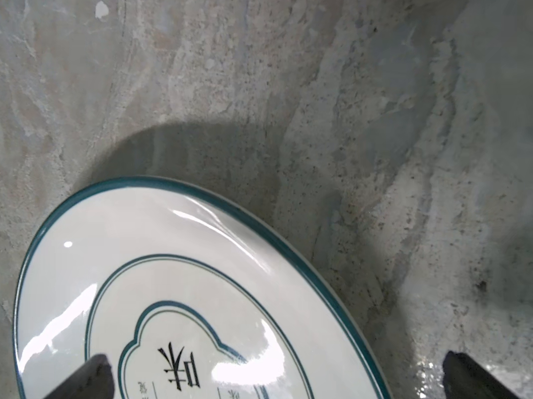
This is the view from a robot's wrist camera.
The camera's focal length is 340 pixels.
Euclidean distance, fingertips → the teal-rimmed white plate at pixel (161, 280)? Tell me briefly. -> approx 8.5 cm
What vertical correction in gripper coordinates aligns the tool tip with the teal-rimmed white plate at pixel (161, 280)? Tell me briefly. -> You'd move 2.4 cm down.
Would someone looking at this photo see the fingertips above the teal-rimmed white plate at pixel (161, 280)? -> No.
